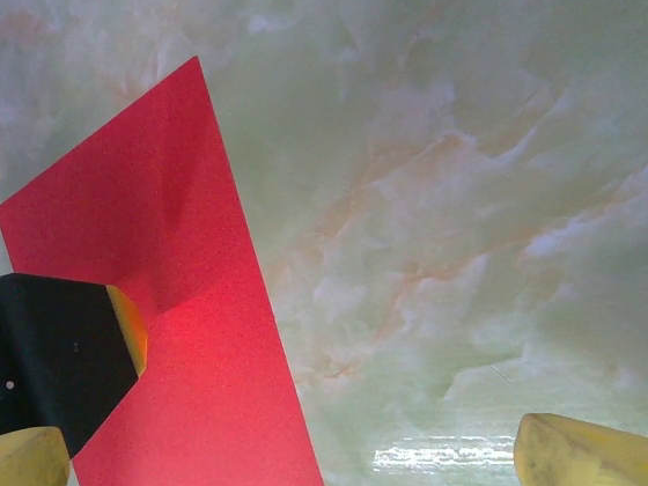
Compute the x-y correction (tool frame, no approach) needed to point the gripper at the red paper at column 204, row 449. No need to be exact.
left 4 cm and down 9 cm
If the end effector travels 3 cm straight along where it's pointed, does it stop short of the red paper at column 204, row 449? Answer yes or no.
yes
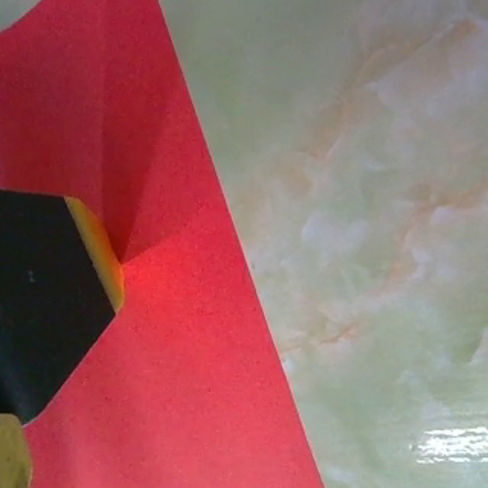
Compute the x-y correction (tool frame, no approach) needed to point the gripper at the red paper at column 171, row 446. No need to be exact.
left 5 cm and down 9 cm
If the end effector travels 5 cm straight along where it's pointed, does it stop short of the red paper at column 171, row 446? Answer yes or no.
yes
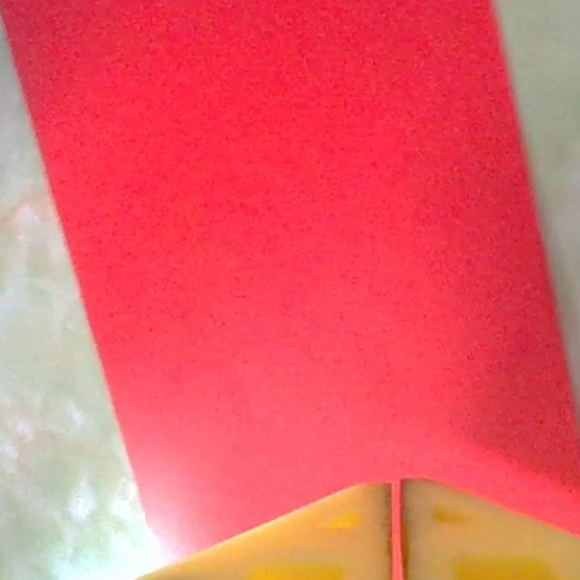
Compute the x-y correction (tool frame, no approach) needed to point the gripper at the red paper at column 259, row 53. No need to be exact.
left 2 cm and up 6 cm
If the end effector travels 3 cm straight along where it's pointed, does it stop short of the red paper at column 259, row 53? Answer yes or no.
yes
